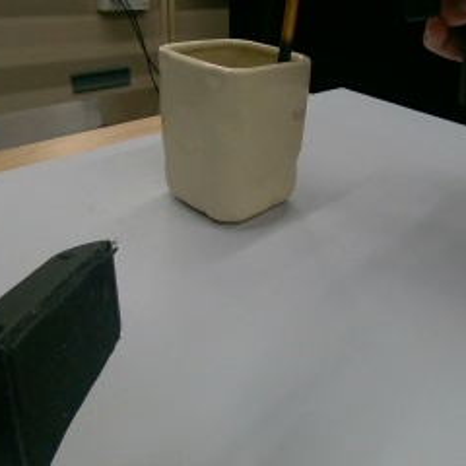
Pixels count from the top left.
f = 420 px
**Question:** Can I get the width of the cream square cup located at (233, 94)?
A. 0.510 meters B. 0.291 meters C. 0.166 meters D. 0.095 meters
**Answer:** D.

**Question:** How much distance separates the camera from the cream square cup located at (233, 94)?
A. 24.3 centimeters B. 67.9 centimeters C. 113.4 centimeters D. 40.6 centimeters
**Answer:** A.

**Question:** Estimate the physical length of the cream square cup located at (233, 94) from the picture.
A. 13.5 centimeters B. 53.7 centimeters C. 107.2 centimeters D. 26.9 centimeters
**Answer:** A.

